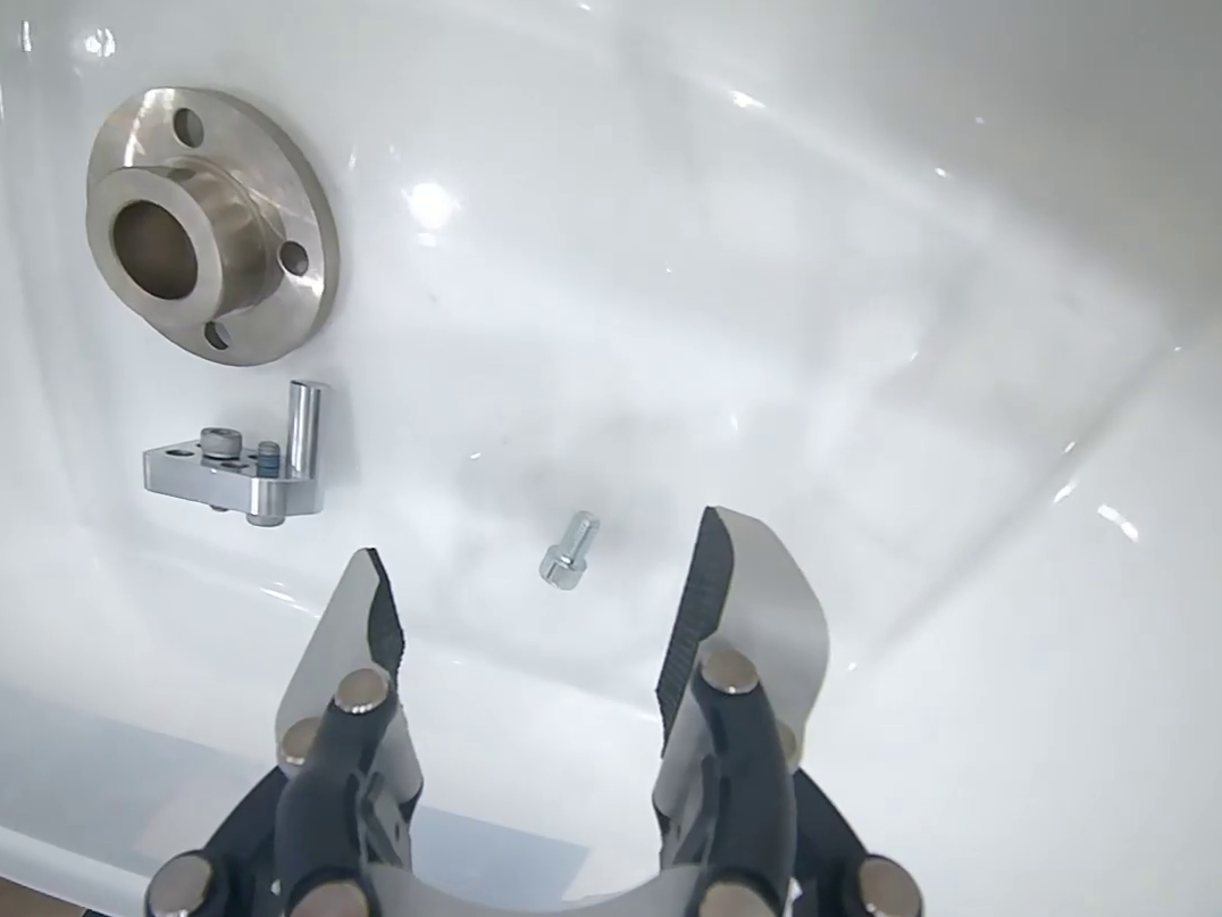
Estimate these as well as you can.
the steel flange/the small bracket closer to camera	steel flange
true width of the steel flange (cm)	6
measured depth of the loose bolt (cm)	17
the small bracket at [242, 467] to the steel flange at [212, 227] dist (cm)	7
